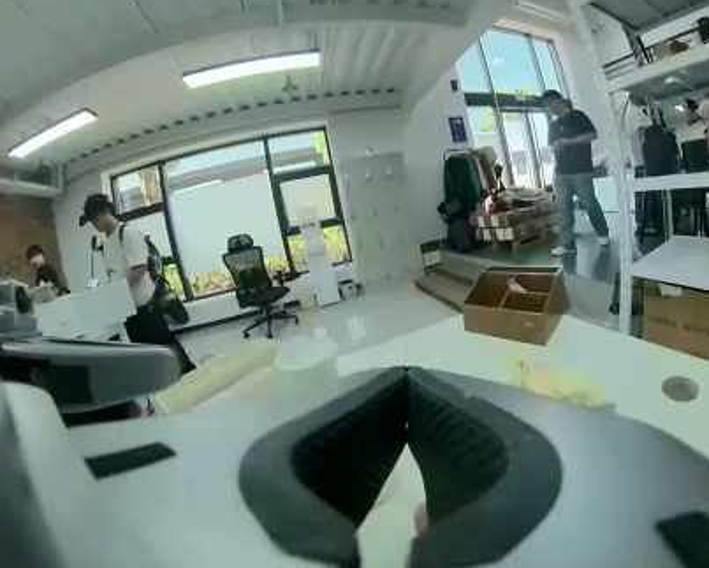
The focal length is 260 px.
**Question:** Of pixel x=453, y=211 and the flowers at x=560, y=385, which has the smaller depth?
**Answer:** the flowers at x=560, y=385

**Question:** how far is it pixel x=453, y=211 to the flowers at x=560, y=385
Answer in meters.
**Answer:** about 3.67 meters

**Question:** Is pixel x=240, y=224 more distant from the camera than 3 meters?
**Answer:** yep

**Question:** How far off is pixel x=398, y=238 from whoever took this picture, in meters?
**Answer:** about 3.47 meters

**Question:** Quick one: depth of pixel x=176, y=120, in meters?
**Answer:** about 2.93 meters

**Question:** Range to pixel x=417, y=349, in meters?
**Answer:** about 0.60 meters

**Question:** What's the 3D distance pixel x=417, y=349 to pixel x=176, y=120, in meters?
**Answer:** about 4.16 meters

